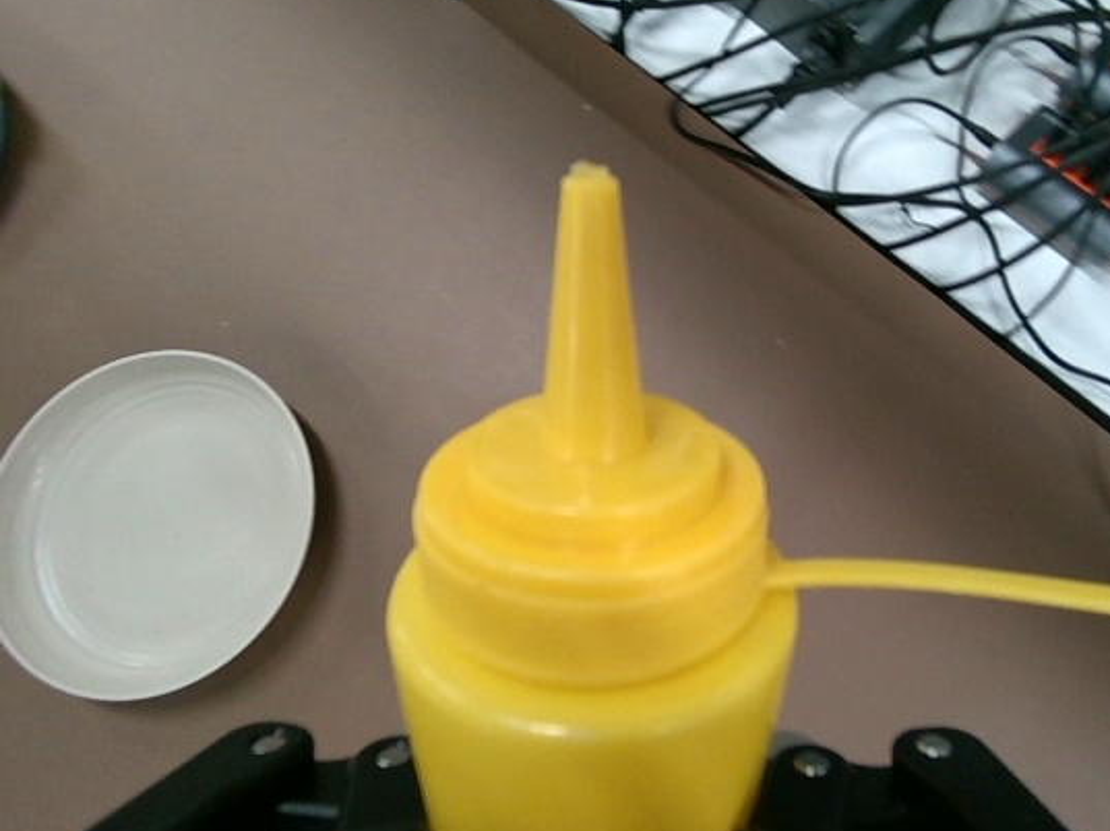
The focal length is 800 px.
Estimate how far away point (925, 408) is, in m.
0.464
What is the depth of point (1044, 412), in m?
0.459
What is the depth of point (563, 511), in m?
0.078
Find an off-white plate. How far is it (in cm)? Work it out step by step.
Pixel: (158, 482)
Edges: (157, 352), (157, 693)
Apparent size = 693 − 352 = 341 px
Actual size ≈ 19.6 cm
Depth = focal length × actual size ÷ apparent size = 800 × 19.6 ÷ 341 = 46.0 cm
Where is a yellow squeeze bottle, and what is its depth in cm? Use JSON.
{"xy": [590, 617], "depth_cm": 7.7}
